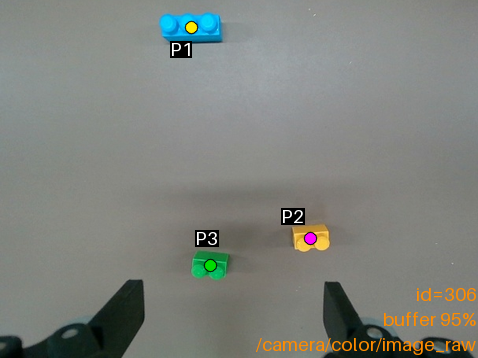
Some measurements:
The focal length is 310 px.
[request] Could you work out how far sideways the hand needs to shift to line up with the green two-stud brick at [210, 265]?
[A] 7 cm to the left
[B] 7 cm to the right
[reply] [A] 7 cm to the left
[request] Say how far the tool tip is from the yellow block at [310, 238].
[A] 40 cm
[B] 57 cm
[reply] [A] 40 cm
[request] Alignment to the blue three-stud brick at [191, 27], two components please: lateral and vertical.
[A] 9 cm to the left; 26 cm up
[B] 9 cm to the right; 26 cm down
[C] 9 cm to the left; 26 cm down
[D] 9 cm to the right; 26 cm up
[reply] [A] 9 cm to the left; 26 cm up
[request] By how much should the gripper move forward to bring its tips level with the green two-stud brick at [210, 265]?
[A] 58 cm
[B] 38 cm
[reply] [B] 38 cm
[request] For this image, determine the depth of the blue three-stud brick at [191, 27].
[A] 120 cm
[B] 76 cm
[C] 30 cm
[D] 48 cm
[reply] [D] 48 cm
